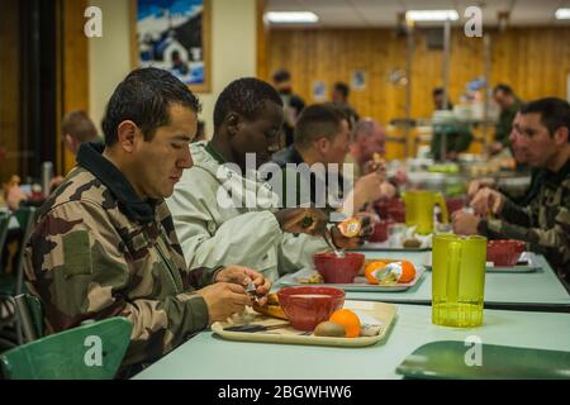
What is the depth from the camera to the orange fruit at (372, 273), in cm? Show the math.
Edges: (381, 260), (370, 284)
Physical size across the line of sight ~ 6.5 cm
Size in pixels = sqrt((381 - 370)**2 + (284 - 260)**2) = 26 px
Focal length ~ 810 px
Distance = focal length * physical size / size in pixels = 810 * 6.5 / 26 = 202.5 cm
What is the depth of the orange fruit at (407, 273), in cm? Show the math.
Edges: (407, 260), (407, 283)
Physical size across the line of sight ~ 5.7 cm
Size in pixels = 283 - 260 = 23 px
Distance = focal length * physical size / size in pixels = 810 * 5.7 / 23 = 200.7 cm
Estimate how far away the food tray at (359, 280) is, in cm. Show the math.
Edges: (276, 281), (423, 280)
Physical size across the line of sight ~ 35.7 cm
Size in pixels = sqrt((423 - 276)**2 + (281 - 280)**2) = 147 px
Distance = focal length * physical size / size in pixels = 810 * 35.7 / 147 = 196.7 cm
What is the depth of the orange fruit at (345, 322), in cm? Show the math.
Edges: (335, 311), (359, 335)
Physical size across the line of sight ~ 6.2 cm
Size in pixels = sqrt((359 - 335)**2 + (335 - 311)**2) = 34 px
Distance = focal length * physical size / size in pixels = 810 * 6.2 / 34 = 147.7 cm
